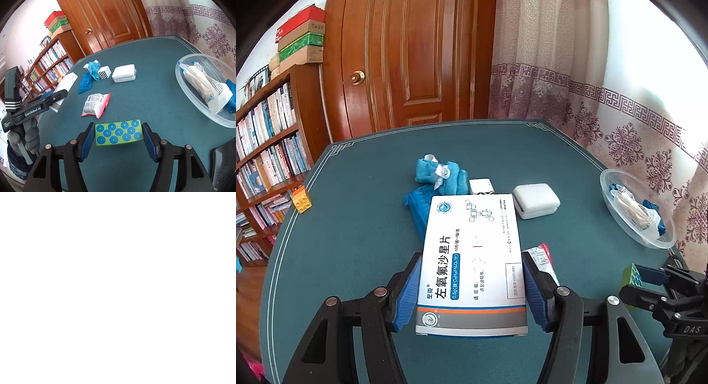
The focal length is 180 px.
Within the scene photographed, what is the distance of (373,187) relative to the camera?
28.5 cm

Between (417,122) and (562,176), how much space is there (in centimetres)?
74.8

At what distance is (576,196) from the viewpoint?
0.975 feet

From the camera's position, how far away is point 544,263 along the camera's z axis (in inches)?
6.79

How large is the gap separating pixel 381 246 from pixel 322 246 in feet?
0.335

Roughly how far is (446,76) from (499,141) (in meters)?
0.568

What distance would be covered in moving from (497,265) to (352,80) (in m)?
0.910

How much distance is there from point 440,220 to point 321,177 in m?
0.381

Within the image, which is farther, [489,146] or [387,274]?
[489,146]

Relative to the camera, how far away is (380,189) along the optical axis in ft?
0.923

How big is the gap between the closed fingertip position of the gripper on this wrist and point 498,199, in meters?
0.045

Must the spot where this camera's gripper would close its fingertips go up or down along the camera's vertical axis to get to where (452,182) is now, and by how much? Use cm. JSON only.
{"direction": "up", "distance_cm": 6.7}

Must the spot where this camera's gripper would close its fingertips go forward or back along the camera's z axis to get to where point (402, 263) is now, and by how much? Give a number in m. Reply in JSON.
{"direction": "forward", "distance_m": 0.062}

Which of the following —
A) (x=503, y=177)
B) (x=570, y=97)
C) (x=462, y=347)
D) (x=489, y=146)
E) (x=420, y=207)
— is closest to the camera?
(x=462, y=347)

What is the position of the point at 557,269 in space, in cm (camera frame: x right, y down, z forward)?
(10.2, 7.5, 19.5)

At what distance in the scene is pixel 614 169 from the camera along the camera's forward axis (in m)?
0.323

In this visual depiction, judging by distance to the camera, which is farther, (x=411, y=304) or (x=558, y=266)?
(x=558, y=266)

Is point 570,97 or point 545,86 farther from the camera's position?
point 570,97

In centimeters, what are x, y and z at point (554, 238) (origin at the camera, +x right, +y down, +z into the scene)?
(11.1, 4.2, 22.9)

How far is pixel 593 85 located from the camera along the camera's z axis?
38.6cm

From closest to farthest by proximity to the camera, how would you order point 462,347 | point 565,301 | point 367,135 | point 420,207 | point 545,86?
1. point 565,301
2. point 462,347
3. point 420,207
4. point 367,135
5. point 545,86

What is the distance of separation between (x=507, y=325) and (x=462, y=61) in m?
0.964

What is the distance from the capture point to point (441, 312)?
0.287 ft

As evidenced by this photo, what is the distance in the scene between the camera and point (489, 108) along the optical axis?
81.5 centimetres

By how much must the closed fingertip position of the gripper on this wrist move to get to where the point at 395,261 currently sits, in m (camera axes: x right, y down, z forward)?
(-0.091, 0.028, 0.062)

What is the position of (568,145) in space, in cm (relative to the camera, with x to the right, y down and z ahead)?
(28.3, -18.5, 46.6)

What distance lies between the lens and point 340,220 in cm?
22.6
